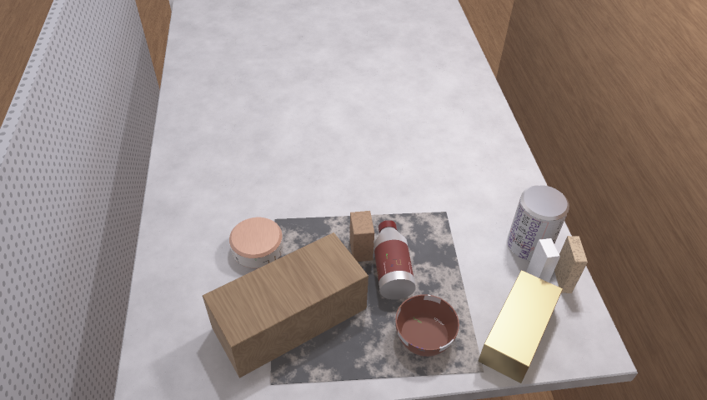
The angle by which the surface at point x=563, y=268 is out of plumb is 0 deg.
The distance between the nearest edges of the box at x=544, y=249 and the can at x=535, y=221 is 0.02 meters.
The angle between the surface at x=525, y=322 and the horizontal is 0 deg.
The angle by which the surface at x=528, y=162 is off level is 0 deg.
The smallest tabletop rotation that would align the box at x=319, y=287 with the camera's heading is 56 deg.
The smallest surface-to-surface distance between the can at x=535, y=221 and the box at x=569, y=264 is 0.02 meters.
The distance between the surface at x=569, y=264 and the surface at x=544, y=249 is 0.05 meters.
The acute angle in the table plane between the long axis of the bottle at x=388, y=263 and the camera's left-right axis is 85 deg.
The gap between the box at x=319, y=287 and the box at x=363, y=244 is 0.03 meters.
